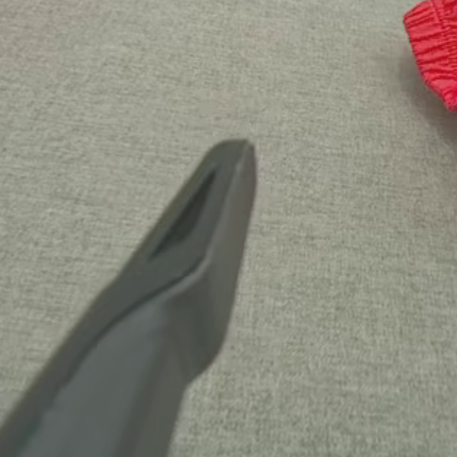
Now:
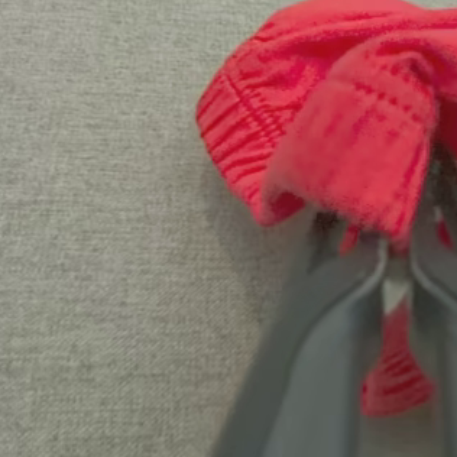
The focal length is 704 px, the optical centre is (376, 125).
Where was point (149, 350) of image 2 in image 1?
[352, 233]
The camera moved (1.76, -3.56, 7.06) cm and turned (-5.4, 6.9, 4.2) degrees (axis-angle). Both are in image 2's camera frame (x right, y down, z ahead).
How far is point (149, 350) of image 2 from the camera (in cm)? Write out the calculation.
Same point in image 1: (352, 233)
Lens distortion: small
With the camera's turn undone = (352, 233) rotated by (5.4, -6.9, -4.2) degrees = (273, 171)
Shift in y = 171 - 350 = -179 px
Pixels from centre = 171 - 125 = 46 px
Depth = (focal length * move down - pixels from centre * move ahead) / shift = (704 * (-3.56) - 46 * 7.06) / (-179) = (-2506.24 - 324.76) / (-179) = -2831 / (-179) = 15.8 cm
